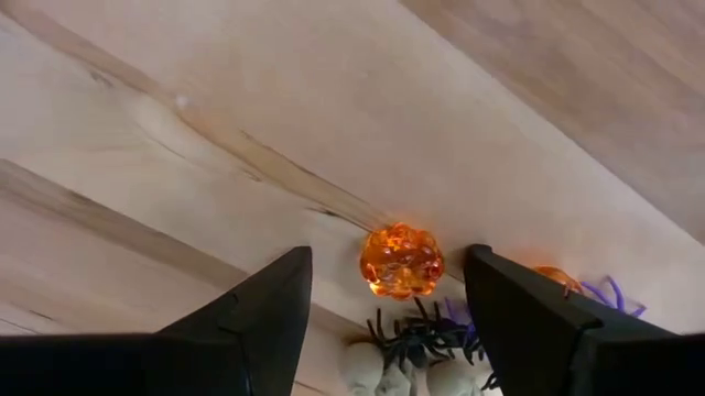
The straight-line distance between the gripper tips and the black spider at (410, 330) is 28 millimeters.
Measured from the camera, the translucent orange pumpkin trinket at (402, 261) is 98 millimeters away.
